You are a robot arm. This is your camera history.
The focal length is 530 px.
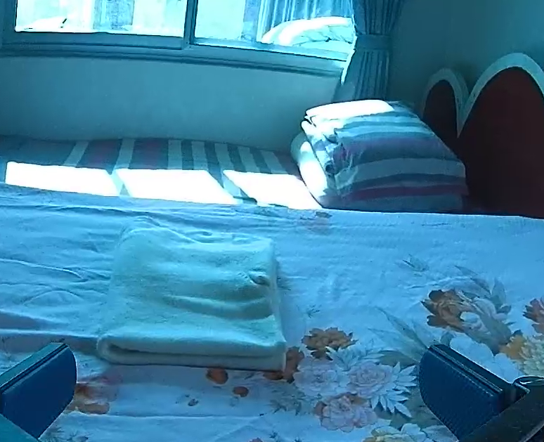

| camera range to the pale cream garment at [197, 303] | 52.1 centimeters |
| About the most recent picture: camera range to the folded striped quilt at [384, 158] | 174.7 centimeters |
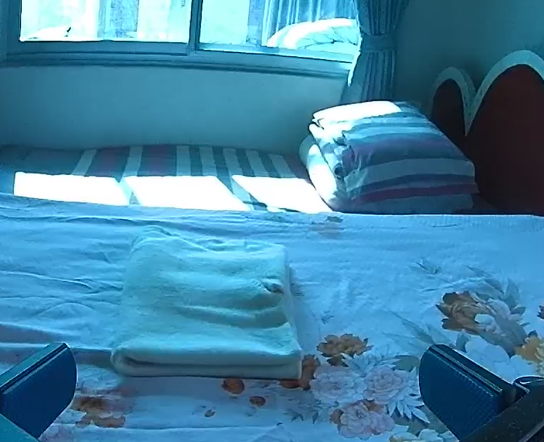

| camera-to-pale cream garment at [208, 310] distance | 52.0 centimeters |
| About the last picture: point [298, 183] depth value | 206.5 centimeters |
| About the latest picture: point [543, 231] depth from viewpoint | 94.8 centimeters |
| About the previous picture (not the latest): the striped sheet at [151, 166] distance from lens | 199.4 centimeters |
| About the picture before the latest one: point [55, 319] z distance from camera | 52.4 centimeters |
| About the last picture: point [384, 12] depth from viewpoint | 219.7 centimeters |
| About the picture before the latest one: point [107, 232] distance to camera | 75.6 centimeters |
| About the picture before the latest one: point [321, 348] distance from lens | 51.5 centimeters |
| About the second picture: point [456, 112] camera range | 217.9 centimeters |
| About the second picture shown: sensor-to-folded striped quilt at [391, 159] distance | 173.6 centimeters |
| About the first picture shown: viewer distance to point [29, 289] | 57.9 centimeters |
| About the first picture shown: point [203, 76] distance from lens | 228.4 centimeters |
